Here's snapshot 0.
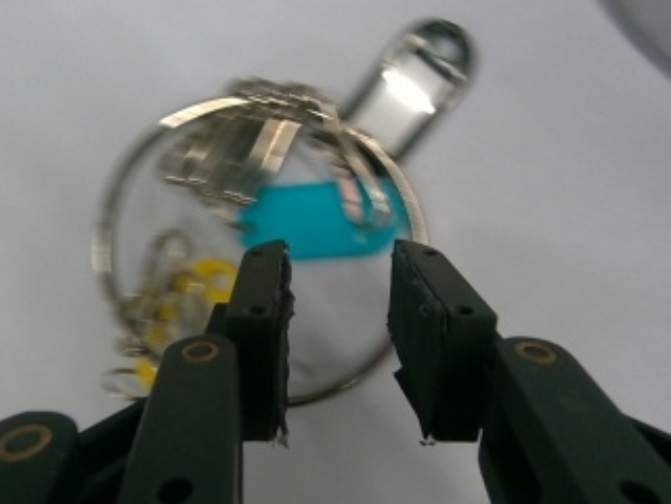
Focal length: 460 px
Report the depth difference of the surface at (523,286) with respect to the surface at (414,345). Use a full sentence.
Seen from the camera, the surface at (523,286) lies further off than the surface at (414,345) by about 4.8 cm.
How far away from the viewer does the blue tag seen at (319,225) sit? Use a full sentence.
The distance between the lens and the blue tag seen at (319,225) is 13.2 cm.
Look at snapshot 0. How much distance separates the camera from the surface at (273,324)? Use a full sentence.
The picture puts the surface at (273,324) at a depth of 7.2 cm.
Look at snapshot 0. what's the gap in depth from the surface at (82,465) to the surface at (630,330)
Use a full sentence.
The camera's distance to the surface at (630,330) is greater than its distance to the surface at (82,465) by 8.0 cm.
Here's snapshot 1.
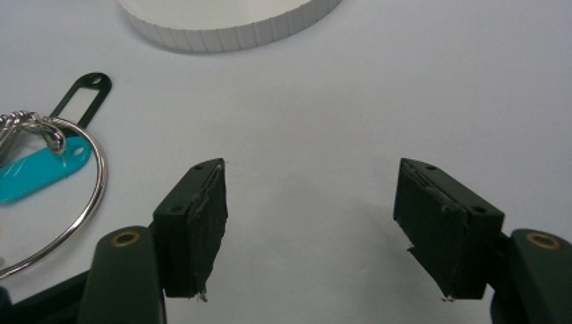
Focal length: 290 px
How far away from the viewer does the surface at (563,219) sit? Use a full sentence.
As far as I can tell, the surface at (563,219) is 11.4 cm from the camera.
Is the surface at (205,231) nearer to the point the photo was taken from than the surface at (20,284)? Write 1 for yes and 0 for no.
1
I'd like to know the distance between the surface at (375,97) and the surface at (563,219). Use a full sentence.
The Euclidean distance from the surface at (375,97) to the surface at (563,219) measures 9.1 cm.
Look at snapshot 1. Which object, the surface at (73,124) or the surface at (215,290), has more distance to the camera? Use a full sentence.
Looking at the surface at (73,124) and the surface at (215,290), the one further back is the surface at (73,124).
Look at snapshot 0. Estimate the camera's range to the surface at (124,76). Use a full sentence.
The camera sees the surface at (124,76) at a depth of 13.5 cm.
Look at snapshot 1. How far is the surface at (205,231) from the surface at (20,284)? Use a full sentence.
The vector from the surface at (205,231) to the surface at (20,284) has a length of 10.6 cm.
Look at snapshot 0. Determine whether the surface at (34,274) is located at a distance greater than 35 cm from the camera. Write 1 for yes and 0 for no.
0
